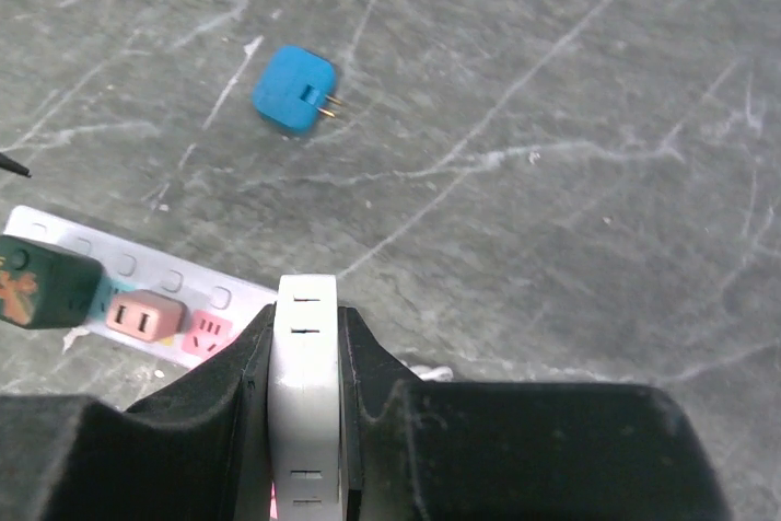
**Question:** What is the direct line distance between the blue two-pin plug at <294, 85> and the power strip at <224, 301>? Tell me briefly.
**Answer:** Straight line: 0.189 m.

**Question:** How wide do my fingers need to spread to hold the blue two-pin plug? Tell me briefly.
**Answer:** About 0.060 m, judging by the image.

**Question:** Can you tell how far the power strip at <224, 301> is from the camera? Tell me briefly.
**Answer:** I'd say 0.369 m.

